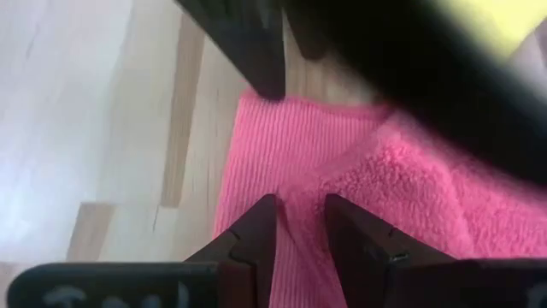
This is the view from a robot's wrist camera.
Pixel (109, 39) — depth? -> Around 147 mm.
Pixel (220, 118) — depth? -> Around 134 mm.
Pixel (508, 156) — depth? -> Around 122 mm.
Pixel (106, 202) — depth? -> Around 121 mm.
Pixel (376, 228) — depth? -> Around 74 mm.
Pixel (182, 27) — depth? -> Around 150 mm.
